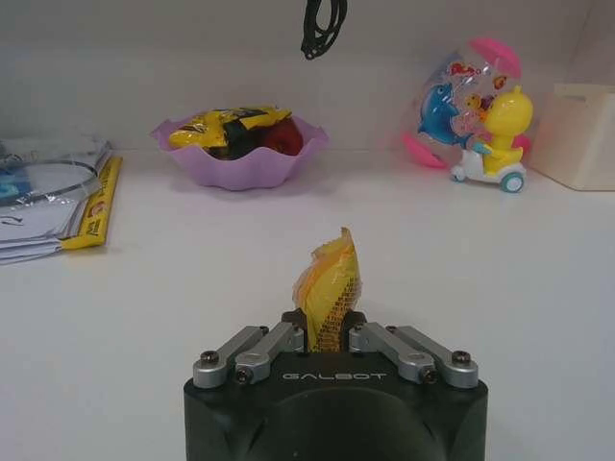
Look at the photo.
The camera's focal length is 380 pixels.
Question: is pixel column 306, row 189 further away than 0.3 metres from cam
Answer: yep

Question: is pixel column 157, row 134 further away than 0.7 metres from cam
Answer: nope

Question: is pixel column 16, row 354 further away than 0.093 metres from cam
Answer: yep

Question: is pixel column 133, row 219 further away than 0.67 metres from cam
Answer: nope

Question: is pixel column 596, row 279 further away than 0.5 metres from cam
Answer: nope

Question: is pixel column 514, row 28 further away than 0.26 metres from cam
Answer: yep

